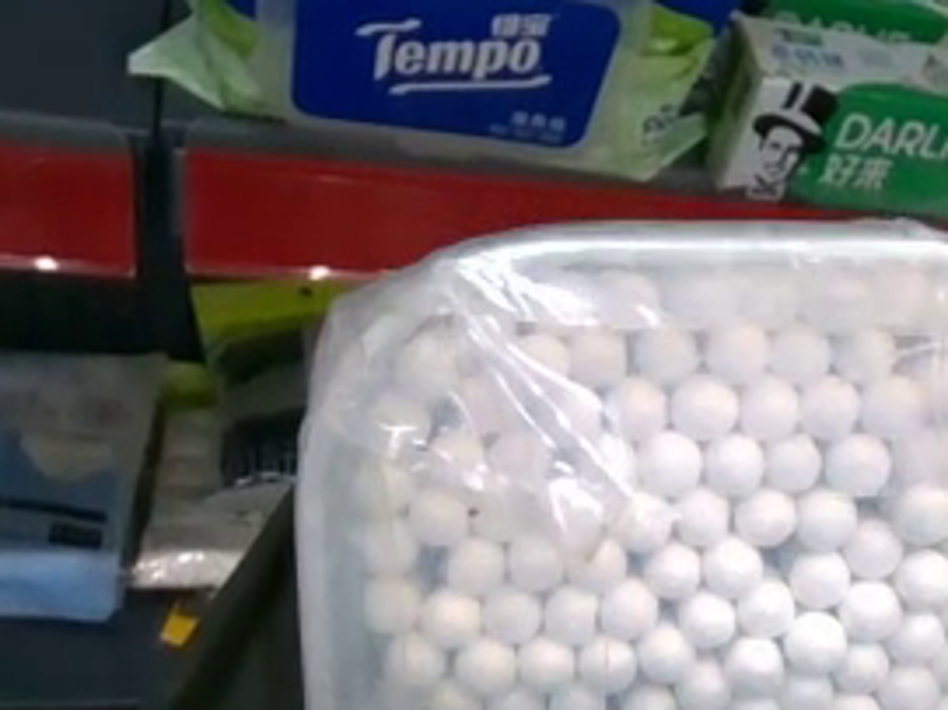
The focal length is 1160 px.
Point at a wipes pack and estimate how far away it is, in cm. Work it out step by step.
Pixel: (477, 15)
Opposite edges: (201, 22), (722, 22)
Apparent size = 722 - 201 = 521 px
Physical size ≈ 16.1 cm
Depth = focal length * physical size / apparent size = 1160 * 16.1 / 521 = 35.8 cm
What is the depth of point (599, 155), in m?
0.398
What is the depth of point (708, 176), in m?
0.420
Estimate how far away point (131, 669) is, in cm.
70.9
